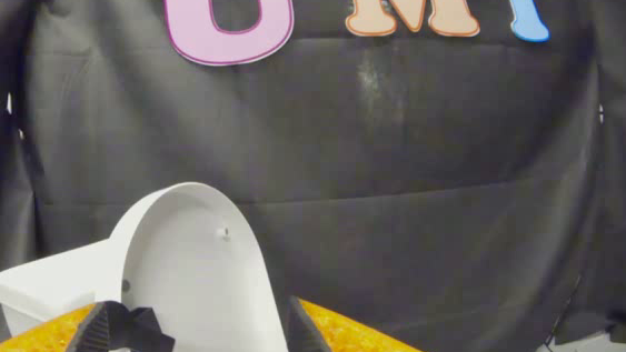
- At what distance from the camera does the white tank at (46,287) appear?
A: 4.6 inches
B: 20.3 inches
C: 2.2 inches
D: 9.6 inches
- D
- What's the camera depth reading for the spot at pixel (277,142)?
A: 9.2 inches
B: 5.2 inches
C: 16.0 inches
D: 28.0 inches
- D
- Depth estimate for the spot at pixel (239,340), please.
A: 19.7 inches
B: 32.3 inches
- A
